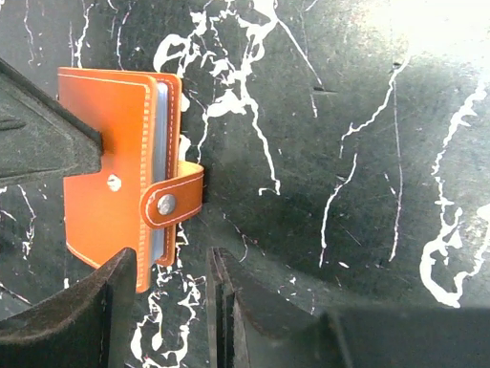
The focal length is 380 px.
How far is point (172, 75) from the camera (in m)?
0.177
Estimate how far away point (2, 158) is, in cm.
15.3
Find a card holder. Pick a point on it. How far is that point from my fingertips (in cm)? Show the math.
Where the fingertips would meet: pixel (170, 253), depth ≈ 14.9 cm
Card holder: pixel (115, 206), depth ≈ 18.5 cm
Forward = object depth - fingertip depth = 18.5 - 14.9 = 3.6 cm
Right of the fingertips ≈ -2.9 cm
Down from the fingertips ≈ -1.9 cm
Total distance = √(forward² + right² + down²) = √(3.6² + (-2.9)² + (-1.9)²) = 5.0 cm
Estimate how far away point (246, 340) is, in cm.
6.6
